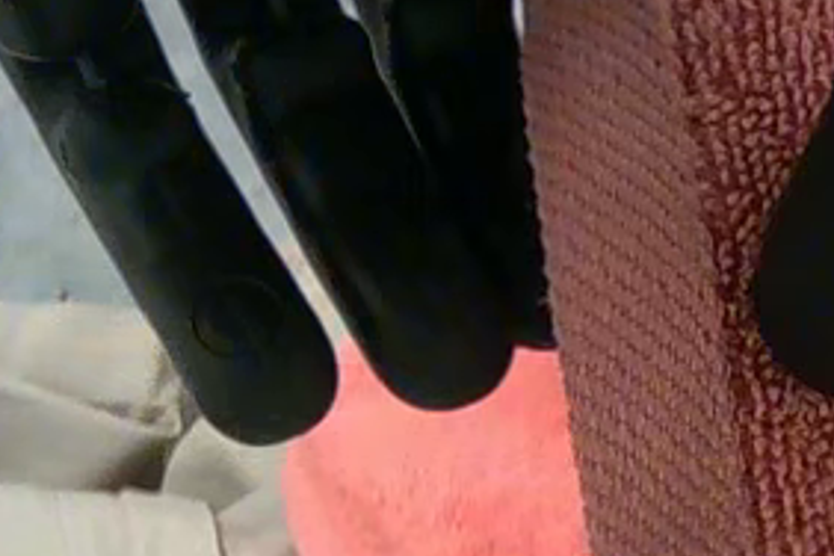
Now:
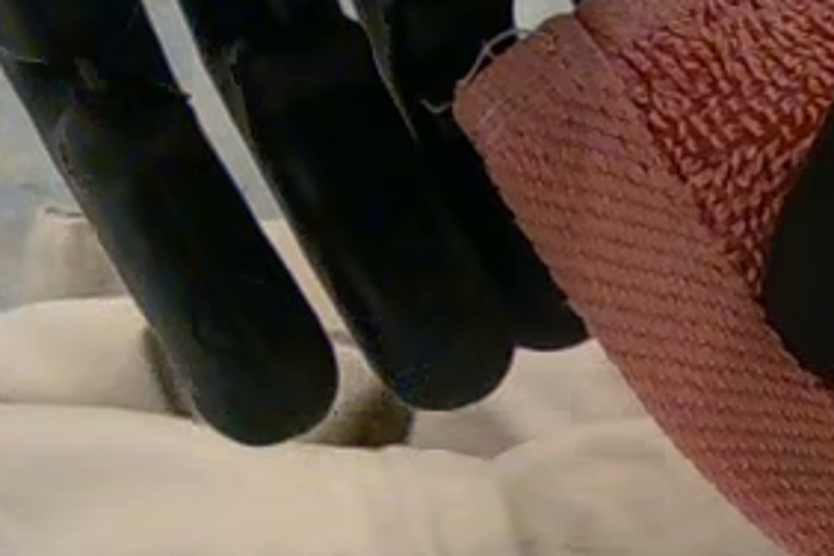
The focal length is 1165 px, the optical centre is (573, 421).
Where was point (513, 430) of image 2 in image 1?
[247, 482]
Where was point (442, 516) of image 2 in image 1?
[156, 543]
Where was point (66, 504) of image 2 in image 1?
out of view
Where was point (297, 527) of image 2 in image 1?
out of view
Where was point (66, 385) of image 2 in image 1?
out of view
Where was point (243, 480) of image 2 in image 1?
out of view
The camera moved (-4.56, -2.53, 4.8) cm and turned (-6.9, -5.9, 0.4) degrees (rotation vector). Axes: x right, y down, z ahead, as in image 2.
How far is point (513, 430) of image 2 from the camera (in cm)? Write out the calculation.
Match in image 1: (247, 482)
Lens distortion: small
With the camera's turn undone = (247, 482) rotated by (6.9, 5.9, -0.4) degrees = (373, 343)
Shift in x = 373 - 513 = -140 px
Pixels from centre = 373 - 573 = -200 px
Depth = (focal length * move right - pixels from centre * move ahead) / shift = (1165 * (-4.56) - (-200) * 4.8) / (-140) = (-5312.4 - (-960)) / (-140) = -4352.4 / (-140) = 31.1 cm
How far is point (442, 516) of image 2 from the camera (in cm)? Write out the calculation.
Match in image 1: (156, 543)
Lens distortion: small
With the camera's turn undone = (156, 543) rotated by (6.9, 5.9, -0.4) degrees = (289, 403)
Shift in x = 289 - 442 = -153 px
Pixels from centre = 289 - 573 = -284 px
Depth = (focal length * move right - pixels from centre * move ahead) / shift = (1165 * (-4.56) - (-284) * 4.8) / (-153) = (-5312.4 - (-1363.2)) / (-153) = -3949.2 / (-153) = 25.8 cm
